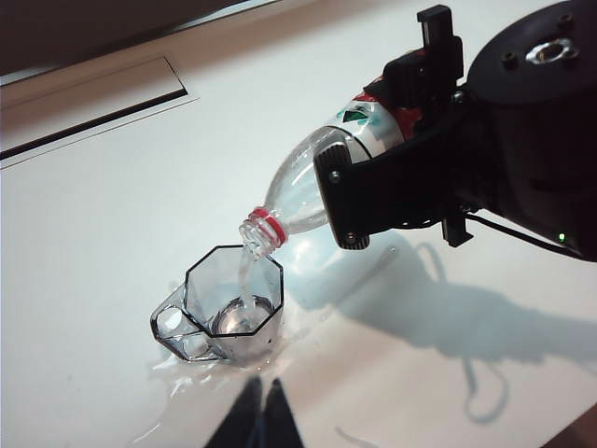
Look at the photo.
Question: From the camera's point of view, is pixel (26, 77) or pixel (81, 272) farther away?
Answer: pixel (26, 77)

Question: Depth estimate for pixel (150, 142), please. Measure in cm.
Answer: approx. 54.6 cm

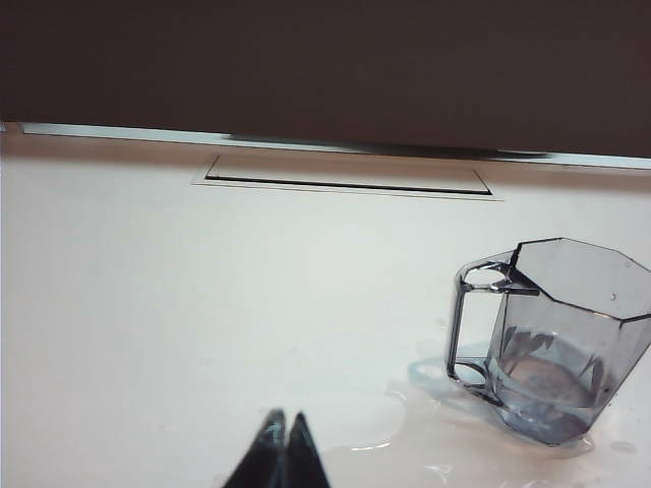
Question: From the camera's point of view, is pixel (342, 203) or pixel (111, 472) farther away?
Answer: pixel (342, 203)

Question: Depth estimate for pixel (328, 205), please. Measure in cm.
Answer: approx. 54.9 cm

